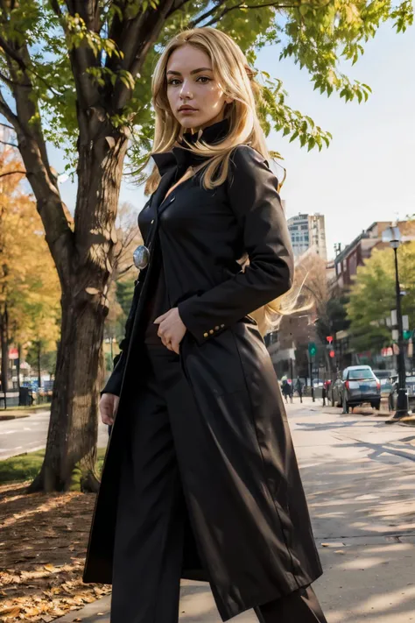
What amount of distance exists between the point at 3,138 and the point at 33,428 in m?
8.05

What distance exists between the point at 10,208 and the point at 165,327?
2769cm

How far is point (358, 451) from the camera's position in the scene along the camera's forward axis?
10.9 m

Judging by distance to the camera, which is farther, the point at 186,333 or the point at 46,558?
the point at 46,558

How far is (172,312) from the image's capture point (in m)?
2.08

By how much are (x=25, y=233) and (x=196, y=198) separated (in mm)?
27655

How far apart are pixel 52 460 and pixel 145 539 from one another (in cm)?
576

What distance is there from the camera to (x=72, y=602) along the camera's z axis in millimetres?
3768

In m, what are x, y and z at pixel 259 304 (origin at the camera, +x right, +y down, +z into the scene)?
(0.15, -0.02, 2.11)

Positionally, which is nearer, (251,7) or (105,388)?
(105,388)

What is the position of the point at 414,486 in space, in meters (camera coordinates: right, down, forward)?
(1.98, 1.67, 7.17)

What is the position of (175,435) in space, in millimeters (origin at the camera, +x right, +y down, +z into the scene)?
(-87, 337, 2047)

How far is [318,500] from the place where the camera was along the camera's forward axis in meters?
6.57

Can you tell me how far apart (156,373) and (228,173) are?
609 mm

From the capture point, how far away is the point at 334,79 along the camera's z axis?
9125 mm

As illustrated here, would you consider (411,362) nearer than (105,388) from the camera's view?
No

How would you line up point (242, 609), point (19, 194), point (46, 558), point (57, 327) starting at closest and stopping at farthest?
1. point (242, 609)
2. point (46, 558)
3. point (19, 194)
4. point (57, 327)

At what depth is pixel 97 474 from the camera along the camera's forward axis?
7961mm

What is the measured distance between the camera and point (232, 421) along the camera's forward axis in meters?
2.01

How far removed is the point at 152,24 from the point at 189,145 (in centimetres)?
616

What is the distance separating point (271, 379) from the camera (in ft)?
6.88

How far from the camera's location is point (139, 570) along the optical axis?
204 cm

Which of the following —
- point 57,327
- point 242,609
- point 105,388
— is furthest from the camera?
point 57,327
